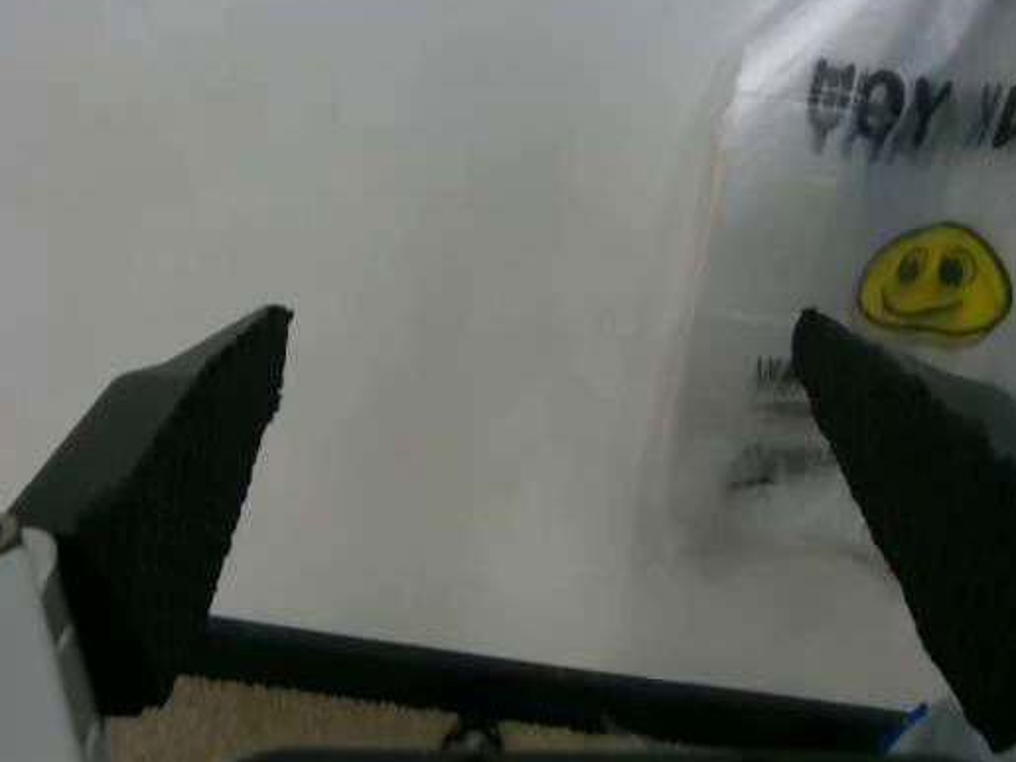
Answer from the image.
The estimated length of the yellow smiley is 9 centimeters.
The z-distance from the camera to the bag is 39 centimeters.
The segment joining the bag @ x=912, y=156 and the yellow smiley @ x=934, y=283 has a length of 8 centimeters.
